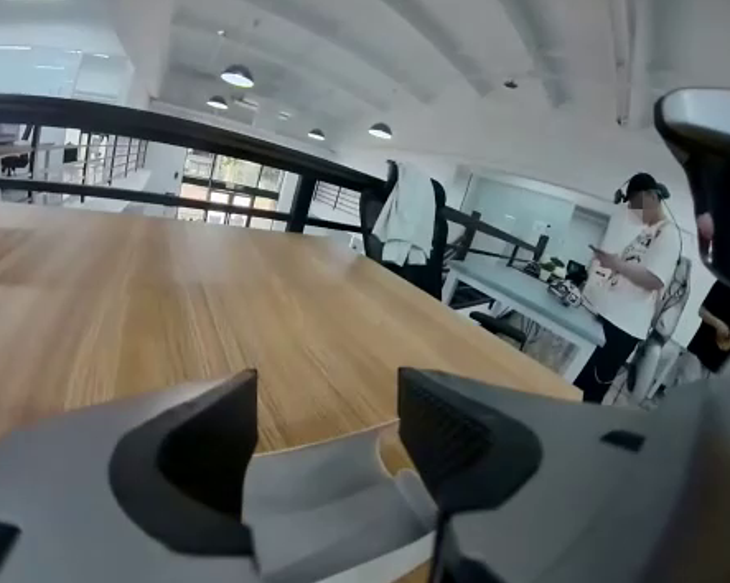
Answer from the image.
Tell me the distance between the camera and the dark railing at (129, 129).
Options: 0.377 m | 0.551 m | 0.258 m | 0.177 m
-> 0.377 m
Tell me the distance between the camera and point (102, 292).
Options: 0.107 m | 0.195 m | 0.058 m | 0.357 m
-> 0.195 m
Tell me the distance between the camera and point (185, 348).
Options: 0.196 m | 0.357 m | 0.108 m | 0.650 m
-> 0.196 m
